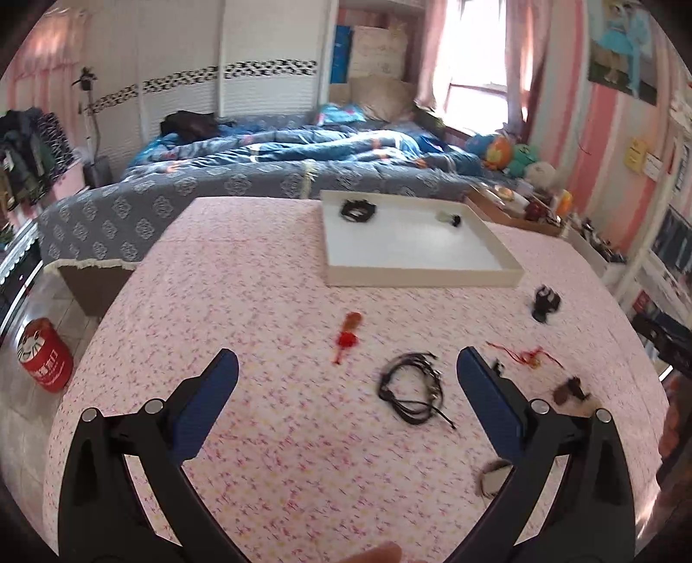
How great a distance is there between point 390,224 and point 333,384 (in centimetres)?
33.0

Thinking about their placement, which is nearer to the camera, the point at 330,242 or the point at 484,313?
the point at 484,313

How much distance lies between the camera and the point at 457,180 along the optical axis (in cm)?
87.2

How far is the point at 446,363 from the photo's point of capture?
10.73 inches

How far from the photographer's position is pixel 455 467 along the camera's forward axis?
0.180 metres

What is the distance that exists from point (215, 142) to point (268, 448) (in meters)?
1.696

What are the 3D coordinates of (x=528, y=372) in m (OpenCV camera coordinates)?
(0.231, 0.122, 0.264)

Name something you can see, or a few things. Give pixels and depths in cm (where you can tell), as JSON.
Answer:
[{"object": "worktop", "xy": [260, 276], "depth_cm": 34.5}, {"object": "black cord bracelet", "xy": [411, 390]}]

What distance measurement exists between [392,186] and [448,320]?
0.605 metres

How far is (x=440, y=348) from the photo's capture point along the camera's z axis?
0.287m

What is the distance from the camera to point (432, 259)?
422mm

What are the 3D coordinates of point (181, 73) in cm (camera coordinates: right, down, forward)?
(-161.8, -199.8, 168.6)

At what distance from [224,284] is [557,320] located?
1.693 feet

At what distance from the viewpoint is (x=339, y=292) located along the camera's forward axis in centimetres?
34.0

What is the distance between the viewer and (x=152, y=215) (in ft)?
2.295

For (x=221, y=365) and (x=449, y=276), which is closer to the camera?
(x=221, y=365)

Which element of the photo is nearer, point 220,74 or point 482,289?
point 482,289

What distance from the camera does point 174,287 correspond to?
1.011ft
